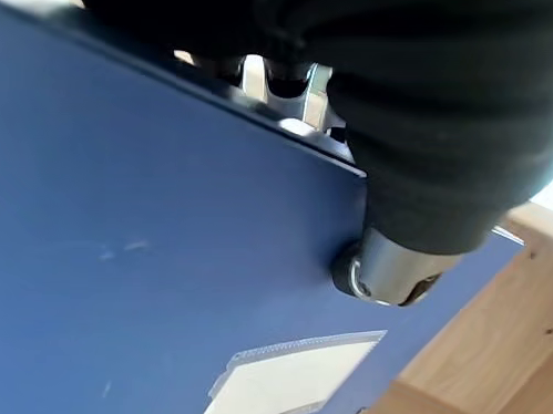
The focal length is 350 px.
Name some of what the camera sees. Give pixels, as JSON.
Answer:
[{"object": "label pocket", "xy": [275, 401]}]

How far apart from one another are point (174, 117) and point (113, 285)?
1.74 inches

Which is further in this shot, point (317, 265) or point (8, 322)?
point (317, 265)

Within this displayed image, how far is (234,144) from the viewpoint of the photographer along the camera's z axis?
73mm

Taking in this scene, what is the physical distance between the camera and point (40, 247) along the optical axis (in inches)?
2.64

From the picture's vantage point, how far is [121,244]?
0.234ft

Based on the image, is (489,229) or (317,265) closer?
(489,229)

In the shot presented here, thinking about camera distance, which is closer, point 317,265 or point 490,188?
point 490,188

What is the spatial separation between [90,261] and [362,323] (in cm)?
11.3

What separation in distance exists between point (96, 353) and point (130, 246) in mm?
43

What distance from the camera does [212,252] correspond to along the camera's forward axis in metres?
0.084

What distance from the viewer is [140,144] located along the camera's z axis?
68 millimetres

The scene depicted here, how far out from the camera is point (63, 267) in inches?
2.89

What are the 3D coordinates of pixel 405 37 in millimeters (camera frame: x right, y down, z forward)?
(19, -25, 56)

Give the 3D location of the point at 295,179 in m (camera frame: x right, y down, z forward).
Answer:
(0.004, -0.006, 0.086)

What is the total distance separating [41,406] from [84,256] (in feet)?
0.197

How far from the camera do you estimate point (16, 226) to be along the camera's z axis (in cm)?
6.1

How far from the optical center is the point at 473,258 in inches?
6.38
